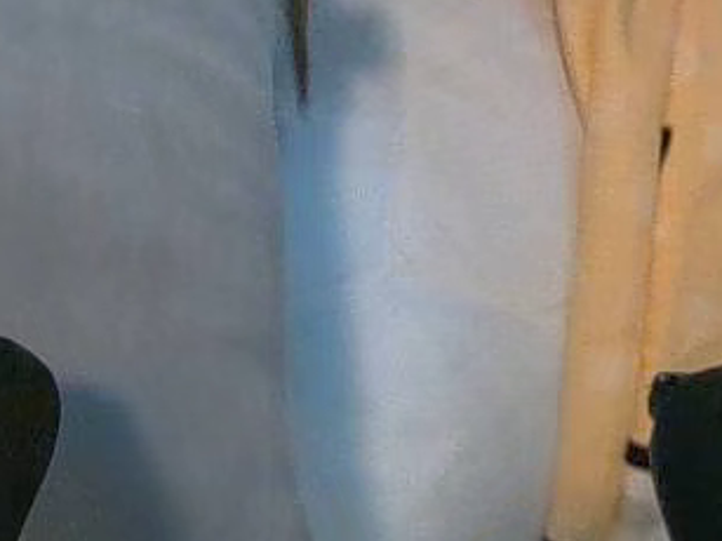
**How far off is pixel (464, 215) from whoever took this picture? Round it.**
11 inches

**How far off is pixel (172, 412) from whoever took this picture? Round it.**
5 inches

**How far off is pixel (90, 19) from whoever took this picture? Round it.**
6 inches

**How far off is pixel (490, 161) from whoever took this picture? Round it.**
11 inches

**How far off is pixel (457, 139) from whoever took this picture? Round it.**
11 inches

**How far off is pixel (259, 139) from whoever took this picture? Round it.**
7 inches

